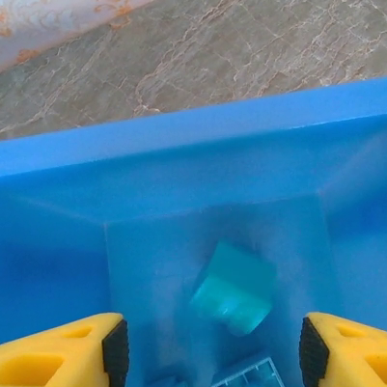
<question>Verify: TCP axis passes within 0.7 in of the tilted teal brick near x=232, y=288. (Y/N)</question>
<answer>N.</answer>
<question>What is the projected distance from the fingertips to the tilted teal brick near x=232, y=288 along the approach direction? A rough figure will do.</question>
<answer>Around 6 cm.</answer>
